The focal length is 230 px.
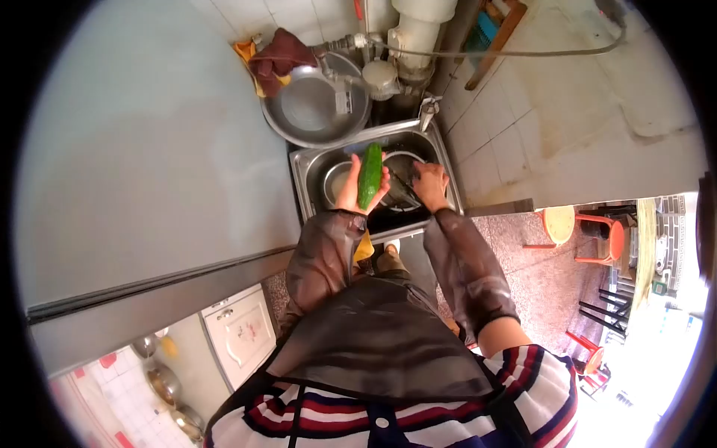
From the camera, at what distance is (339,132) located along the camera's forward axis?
2.257ft

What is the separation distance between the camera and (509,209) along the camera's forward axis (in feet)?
1.36

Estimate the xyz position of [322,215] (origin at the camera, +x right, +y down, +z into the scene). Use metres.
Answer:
(-0.078, -0.026, 0.409)

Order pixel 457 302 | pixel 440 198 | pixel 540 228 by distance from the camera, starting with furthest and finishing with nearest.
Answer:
pixel 540 228 > pixel 440 198 > pixel 457 302

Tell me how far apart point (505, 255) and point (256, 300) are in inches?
64.25

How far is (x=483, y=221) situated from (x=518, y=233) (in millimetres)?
310

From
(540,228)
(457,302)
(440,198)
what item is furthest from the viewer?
(540,228)

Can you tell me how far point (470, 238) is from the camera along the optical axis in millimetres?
410

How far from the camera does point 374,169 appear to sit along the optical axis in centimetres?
42.0

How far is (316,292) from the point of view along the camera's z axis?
378 mm

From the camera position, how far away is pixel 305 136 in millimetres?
636

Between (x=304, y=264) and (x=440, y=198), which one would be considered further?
(x=440, y=198)

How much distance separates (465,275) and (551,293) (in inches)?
66.66

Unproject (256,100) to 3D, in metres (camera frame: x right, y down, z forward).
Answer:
(-0.287, -0.342, 0.488)

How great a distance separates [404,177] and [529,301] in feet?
4.74

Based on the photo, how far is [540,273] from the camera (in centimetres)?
132.8

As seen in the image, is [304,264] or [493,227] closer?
[304,264]

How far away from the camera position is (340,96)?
27.65 inches

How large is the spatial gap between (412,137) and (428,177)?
25.1 cm

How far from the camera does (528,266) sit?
1338 millimetres

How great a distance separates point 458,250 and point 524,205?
6.38 inches

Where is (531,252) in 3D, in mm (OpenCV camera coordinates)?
(1191, 168, 1330)
